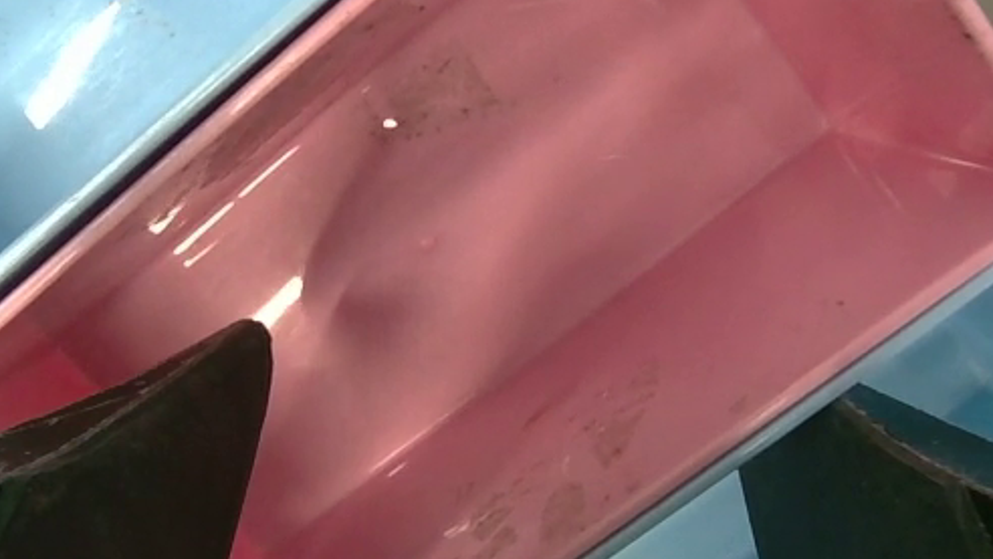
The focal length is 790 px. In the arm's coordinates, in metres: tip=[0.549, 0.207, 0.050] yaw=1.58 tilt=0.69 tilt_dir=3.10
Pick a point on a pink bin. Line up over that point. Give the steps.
Pink bin: pixel (675, 144)
Spot straight below the gripper: (489, 308)
Gap right in the picture ~ 0.038 m
Gap up in the picture ~ 0.035 m
Picture right, in the arm's axes = (cos(yaw), sin(yaw)) = (cos(1.58), sin(1.58)) = (-0.009, 1.000)
Picture up, in the arm's axes = (-sin(yaw), cos(yaw)) = (-1.000, -0.009)
Move = gap right * picture right + gap up * picture up = 0.038 * (-0.009, 1.000) + 0.035 * (-1.000, -0.009) = (-0.035, 0.038) m
New position = tip + move = (0.549, 0.207) + (-0.035, 0.038) = (0.514, 0.245) m
Distance to move = sqrt((-0.035)**2 + 0.038**2) = 0.052 m
Lined up to begin with (within 0.02 m)? 0.052 >= 0.02, so no
